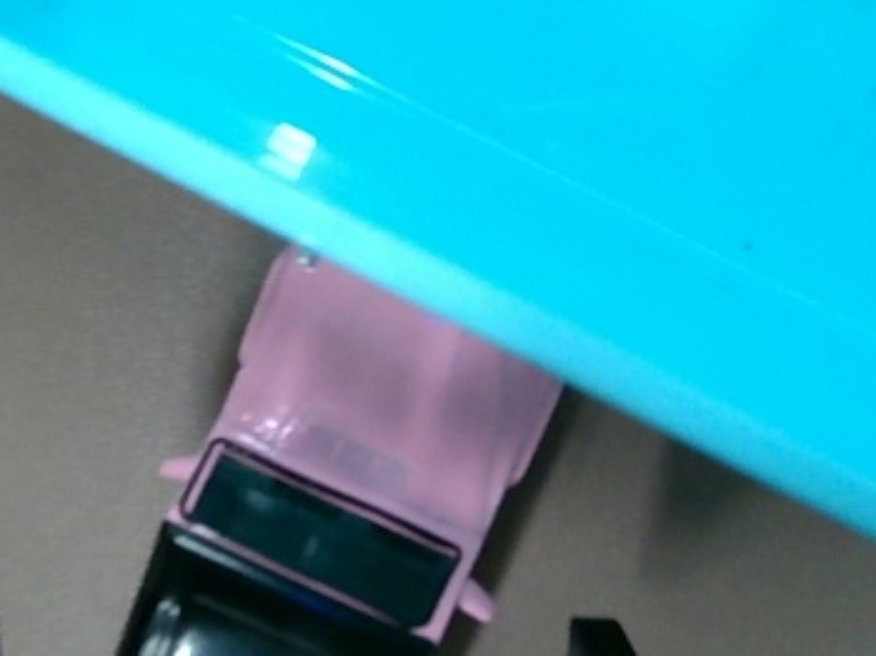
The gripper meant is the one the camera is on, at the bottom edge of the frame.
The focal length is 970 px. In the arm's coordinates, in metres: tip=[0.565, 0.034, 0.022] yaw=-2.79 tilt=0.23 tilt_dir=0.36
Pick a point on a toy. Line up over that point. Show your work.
Toy: pixel (324, 554)
Spot straight below the gripper: (292, 636)
Gap right in the image ≈ 0.010 m
Gap up in the image ≈ 0.021 m
Image right, in the arm's axes = (cos(yaw), sin(yaw)) = (cos(-2.79), sin(-2.79)) = (-0.939, -0.344)
Image up, in the arm's axes = (-sin(yaw), cos(yaw)) = (0.344, -0.939)
Move = gap right · image right + gap up · image up = 0.010 · (-0.939, -0.344) + 0.021 · (0.344, -0.939) = (-0.002, -0.023) m
Goal = tip + move = (0.565, 0.034) + (-0.002, -0.023) = (0.563, 0.011) m
Distance to move = √((-0.002)² + (-0.023)²) = 0.023 m
Lined up to begin with (within 0.02 m)? 0.023 ≥ 0.02, so no
